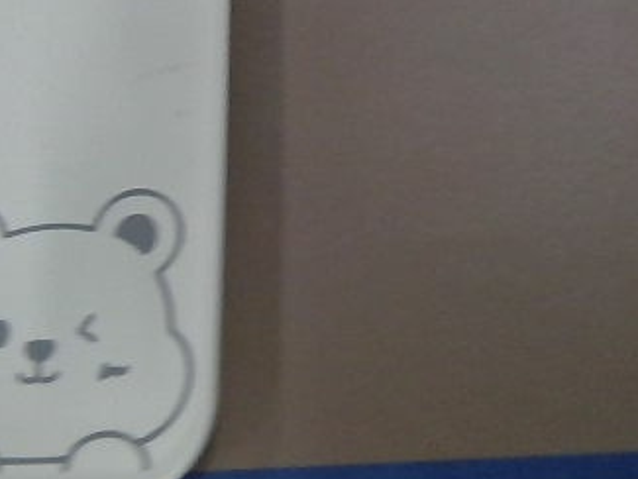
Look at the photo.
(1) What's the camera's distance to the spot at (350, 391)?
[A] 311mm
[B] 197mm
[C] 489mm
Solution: A
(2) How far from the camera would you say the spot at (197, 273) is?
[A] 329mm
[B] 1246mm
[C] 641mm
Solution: A
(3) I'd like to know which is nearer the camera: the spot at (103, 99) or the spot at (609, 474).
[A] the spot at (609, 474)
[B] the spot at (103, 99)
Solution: A
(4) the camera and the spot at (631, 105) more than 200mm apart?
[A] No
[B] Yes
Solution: B
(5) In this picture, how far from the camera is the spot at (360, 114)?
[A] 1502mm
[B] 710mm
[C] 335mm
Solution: C
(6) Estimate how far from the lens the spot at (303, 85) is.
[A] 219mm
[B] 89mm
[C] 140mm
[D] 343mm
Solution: D
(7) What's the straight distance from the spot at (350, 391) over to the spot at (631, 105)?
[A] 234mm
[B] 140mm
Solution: B
